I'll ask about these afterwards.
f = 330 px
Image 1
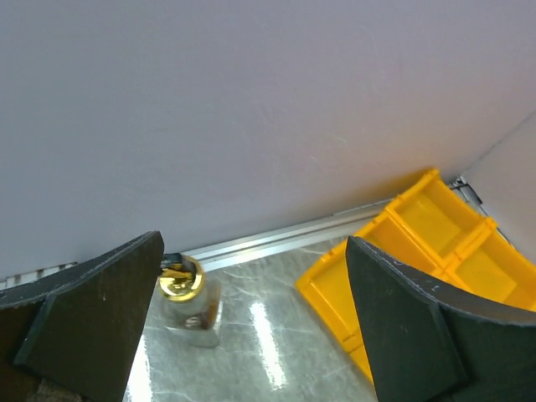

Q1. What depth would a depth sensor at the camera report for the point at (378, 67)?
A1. 12.1 inches

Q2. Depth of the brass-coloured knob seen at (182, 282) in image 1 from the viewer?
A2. 9.3 inches

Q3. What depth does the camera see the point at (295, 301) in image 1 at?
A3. 19.8 inches

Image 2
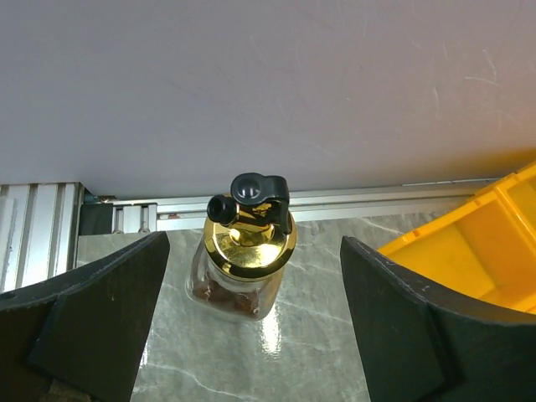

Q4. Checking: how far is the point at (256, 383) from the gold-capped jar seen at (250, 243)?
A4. 11.0 inches

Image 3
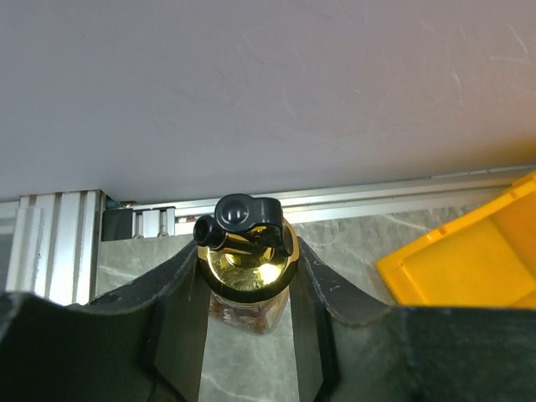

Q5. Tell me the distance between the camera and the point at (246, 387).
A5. 13.0 inches

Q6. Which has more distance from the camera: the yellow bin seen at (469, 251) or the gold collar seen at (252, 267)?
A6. the yellow bin

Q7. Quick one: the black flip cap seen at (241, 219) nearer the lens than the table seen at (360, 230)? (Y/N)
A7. Y

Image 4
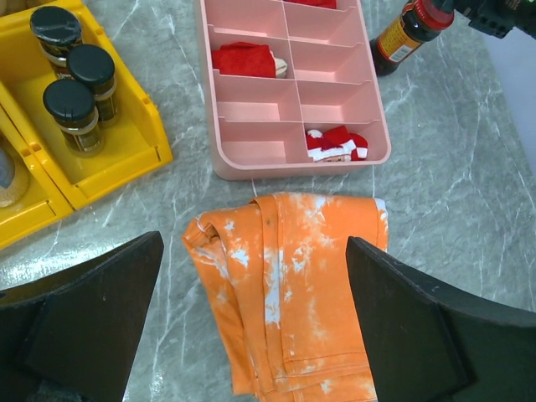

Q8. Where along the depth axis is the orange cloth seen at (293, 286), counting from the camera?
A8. 16.1 inches

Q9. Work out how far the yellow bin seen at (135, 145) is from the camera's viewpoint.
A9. 16.0 inches

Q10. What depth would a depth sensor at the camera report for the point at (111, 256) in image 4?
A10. 4.4 inches

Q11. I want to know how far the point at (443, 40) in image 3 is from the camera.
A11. 8.5 inches

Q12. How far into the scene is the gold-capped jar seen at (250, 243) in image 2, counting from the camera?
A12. 4.6 inches

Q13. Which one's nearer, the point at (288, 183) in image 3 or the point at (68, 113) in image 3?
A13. the point at (68, 113) in image 3

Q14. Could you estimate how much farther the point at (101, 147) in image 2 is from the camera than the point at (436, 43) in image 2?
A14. 3.3 inches

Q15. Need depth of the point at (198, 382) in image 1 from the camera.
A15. 17.2 inches

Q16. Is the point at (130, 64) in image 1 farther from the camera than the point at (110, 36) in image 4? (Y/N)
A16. N

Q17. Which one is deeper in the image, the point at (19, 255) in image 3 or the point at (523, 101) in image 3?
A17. the point at (19, 255) in image 3

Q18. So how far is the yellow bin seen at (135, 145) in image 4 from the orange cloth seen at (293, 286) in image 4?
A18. 10.4 inches

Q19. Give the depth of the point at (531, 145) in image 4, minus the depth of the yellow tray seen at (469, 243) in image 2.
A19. 10.0 inches

